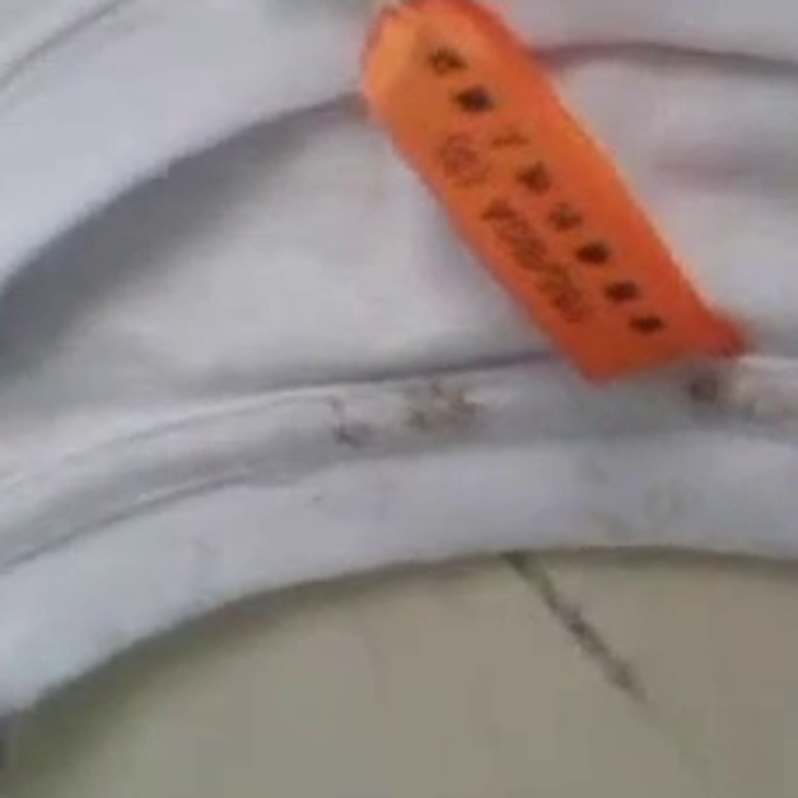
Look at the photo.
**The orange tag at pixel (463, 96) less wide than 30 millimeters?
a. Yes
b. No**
a

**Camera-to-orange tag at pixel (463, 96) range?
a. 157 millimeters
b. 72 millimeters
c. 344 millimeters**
a

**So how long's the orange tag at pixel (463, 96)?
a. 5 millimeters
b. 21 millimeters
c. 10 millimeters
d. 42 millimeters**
d

